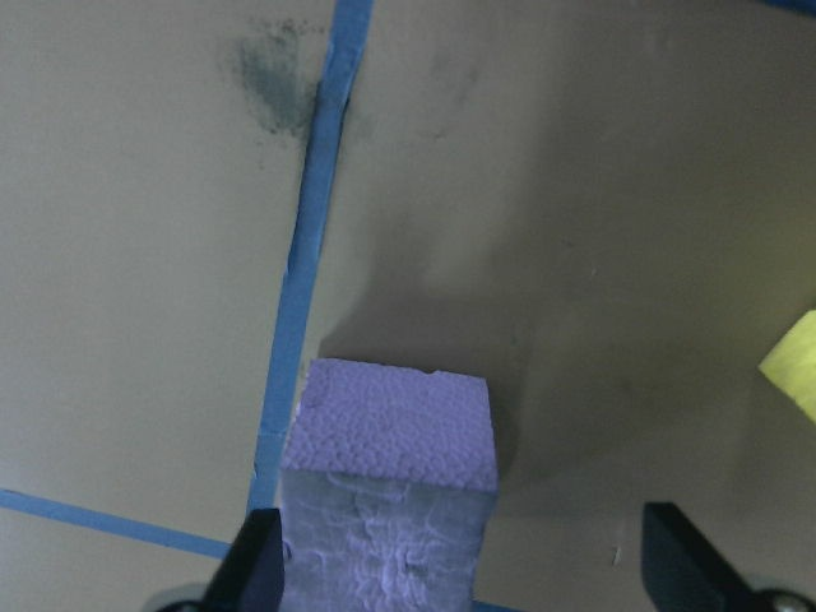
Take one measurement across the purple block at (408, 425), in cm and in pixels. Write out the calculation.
Actual size ≈ 5.7 cm
Edge pixels: (298, 412), (493, 435)
Size in the image = √((493 - 298)² + (435 - 412)²) = 196 px
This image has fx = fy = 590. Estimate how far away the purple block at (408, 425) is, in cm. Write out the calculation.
Distance = focal length · actual size / size in the image = 590 · 5.7 / 196 = 17.2 cm
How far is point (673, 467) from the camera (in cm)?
21.1
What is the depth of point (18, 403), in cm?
21.8
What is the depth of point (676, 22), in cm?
15.6
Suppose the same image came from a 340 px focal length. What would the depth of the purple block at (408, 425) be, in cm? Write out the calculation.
Distance = focal length · actual size / size in the image = 340 · 5.7 / 196 = 9.9 cm
